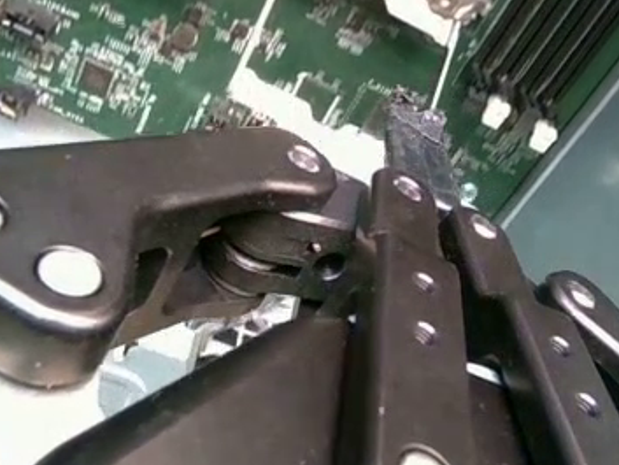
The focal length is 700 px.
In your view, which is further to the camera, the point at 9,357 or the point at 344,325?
the point at 344,325

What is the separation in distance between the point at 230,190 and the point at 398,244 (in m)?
0.026

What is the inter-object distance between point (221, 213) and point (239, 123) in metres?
0.166

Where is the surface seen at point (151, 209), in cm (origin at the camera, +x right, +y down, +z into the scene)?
(-1.9, -0.3, 8.7)

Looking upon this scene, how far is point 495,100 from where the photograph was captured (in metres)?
0.235

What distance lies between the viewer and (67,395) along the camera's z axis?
0.072 meters

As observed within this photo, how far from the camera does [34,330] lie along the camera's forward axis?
66 mm

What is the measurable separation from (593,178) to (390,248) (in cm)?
16.0

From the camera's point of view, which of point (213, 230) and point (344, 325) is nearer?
point (344, 325)

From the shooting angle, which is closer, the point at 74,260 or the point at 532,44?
the point at 74,260

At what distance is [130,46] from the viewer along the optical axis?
9.68 inches

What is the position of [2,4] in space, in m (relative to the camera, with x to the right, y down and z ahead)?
(-0.105, -0.078, 0.238)

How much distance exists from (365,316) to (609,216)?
0.516 ft

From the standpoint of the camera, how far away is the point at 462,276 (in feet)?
0.374

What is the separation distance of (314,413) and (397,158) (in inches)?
3.03

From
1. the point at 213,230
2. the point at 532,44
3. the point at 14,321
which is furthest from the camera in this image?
the point at 532,44

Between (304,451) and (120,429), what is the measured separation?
1.8 cm

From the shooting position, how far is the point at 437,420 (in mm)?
71

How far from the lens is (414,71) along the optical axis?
0.808ft

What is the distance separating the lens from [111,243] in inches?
3.07

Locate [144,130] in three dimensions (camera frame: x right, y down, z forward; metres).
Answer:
(-0.062, -0.039, 0.266)

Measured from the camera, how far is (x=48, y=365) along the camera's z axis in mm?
69

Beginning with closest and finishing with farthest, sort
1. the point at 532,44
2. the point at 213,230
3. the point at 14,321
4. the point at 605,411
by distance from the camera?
the point at 14,321, the point at 605,411, the point at 213,230, the point at 532,44
